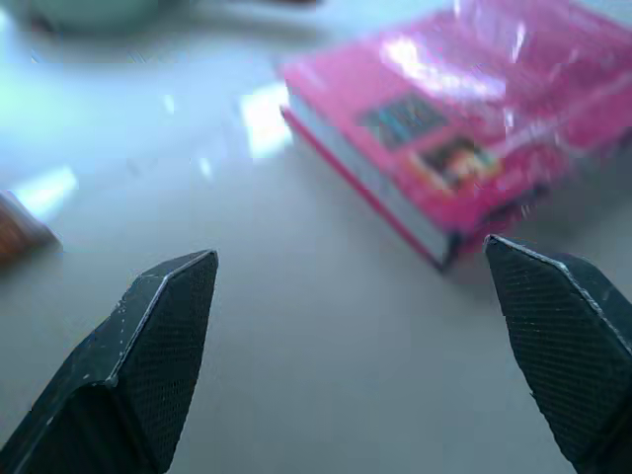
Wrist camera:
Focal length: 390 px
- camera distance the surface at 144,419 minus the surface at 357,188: -0.16m
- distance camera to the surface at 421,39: 0.26m
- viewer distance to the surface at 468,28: 0.27m
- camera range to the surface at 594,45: 0.25m
